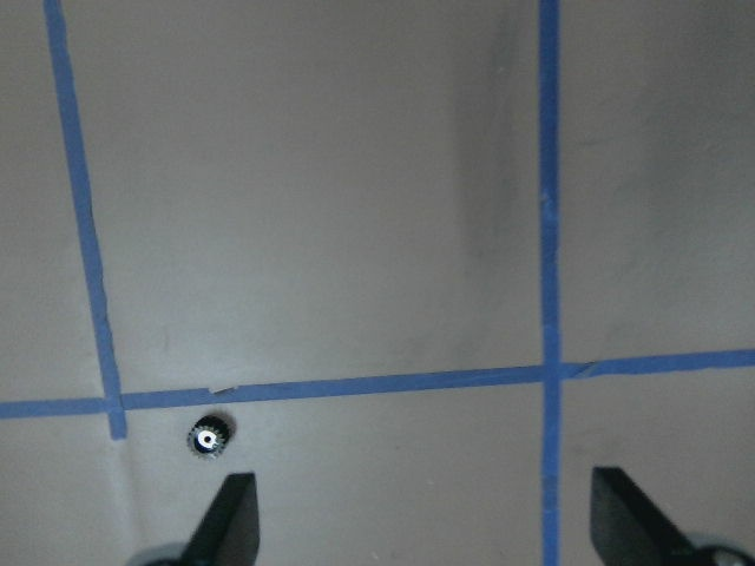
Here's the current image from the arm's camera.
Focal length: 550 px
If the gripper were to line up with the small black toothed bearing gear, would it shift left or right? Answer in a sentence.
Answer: For the small black toothed bearing gear, it's left.
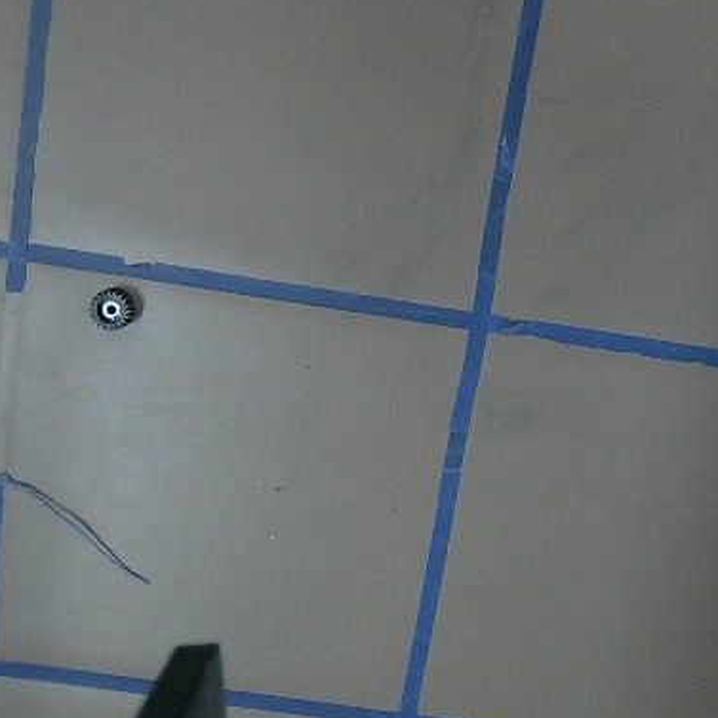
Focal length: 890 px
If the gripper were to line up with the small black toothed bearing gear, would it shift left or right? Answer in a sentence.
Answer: For the small black toothed bearing gear, it's left.
